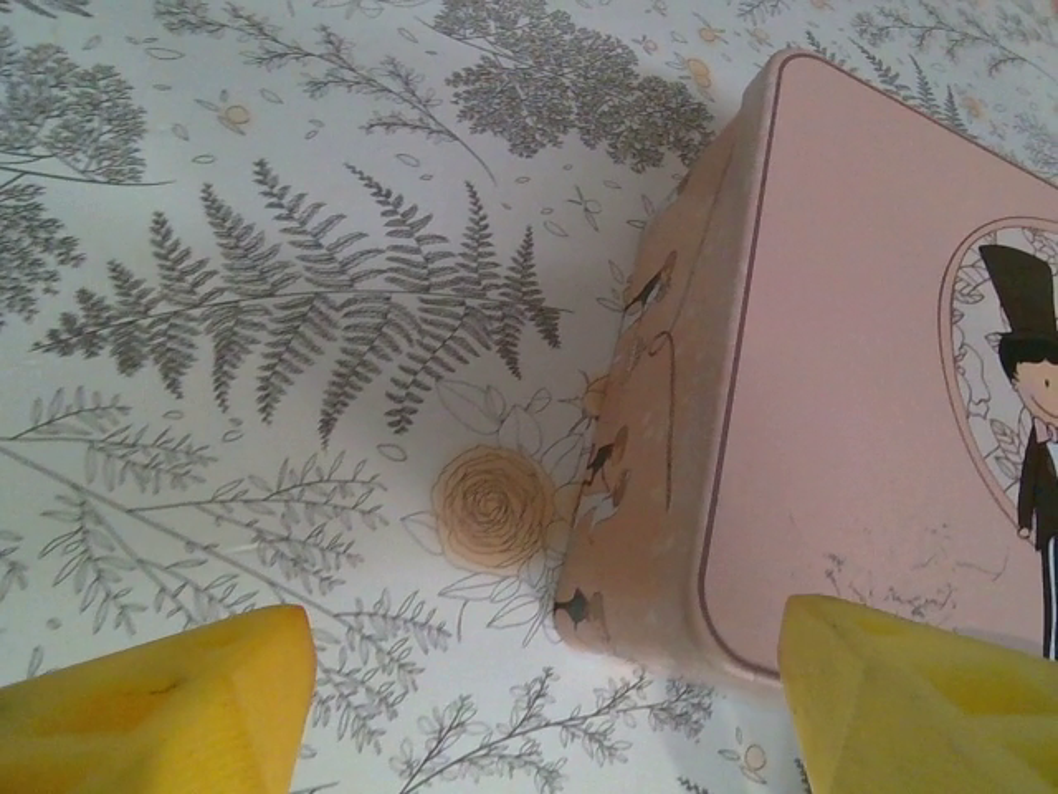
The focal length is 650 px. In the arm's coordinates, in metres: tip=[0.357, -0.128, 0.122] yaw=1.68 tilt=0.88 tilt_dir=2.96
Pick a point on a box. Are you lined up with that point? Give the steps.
Box: pixel (860, 331)
Where the gripper would land if it went straight down: (427, 646)
Gap right in the image ≈ 0.088 m
Gap up in the image ≈ 0.072 m
Image right, in the arm's axes = (cos(yaw), sin(yaw)) = (cos(1.68), sin(1.68)) = (-0.109, 0.994)
Image up, in the arm's axes = (-sin(yaw), cos(yaw)) = (-0.994, -0.109)
Move = gap right × image right + gap up × image up = 0.088 × (-0.109, 0.994) + 0.072 × (-0.994, -0.109) = (-0.081, 0.080) m
Goal = tip + move = (0.357, -0.128) + (-0.081, 0.080) = (0.276, -0.048) m
Length of the move = √((-0.081)² + 0.080²) = 0.114 m
Lined up (within 0.02 m)? 0.114 ≥ 0.02, so no
